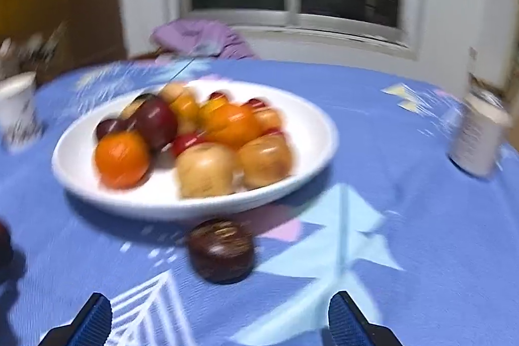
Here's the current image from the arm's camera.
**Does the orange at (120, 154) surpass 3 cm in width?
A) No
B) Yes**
B

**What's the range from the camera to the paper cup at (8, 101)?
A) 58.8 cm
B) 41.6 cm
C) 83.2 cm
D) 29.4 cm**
D

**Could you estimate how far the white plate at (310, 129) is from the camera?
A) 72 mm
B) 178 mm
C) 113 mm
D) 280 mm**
D

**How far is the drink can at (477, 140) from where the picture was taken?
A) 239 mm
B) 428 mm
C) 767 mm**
A

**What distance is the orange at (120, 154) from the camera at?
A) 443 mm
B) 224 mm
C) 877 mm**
B

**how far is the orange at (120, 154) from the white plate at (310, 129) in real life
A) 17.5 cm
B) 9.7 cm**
A

